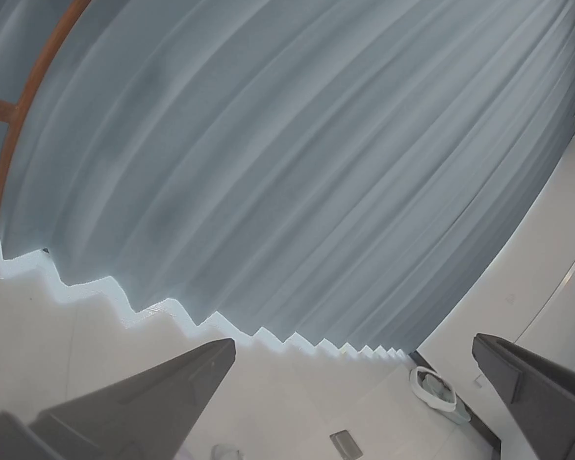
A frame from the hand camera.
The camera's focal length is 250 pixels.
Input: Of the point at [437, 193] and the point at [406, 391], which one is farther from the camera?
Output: the point at [406, 391]
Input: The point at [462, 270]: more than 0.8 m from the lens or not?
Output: yes
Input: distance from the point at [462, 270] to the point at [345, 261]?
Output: 1.13 m
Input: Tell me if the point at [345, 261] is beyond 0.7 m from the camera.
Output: yes
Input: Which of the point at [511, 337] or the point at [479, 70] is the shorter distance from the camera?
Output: the point at [479, 70]
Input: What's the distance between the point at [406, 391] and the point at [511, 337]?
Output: 0.98 m
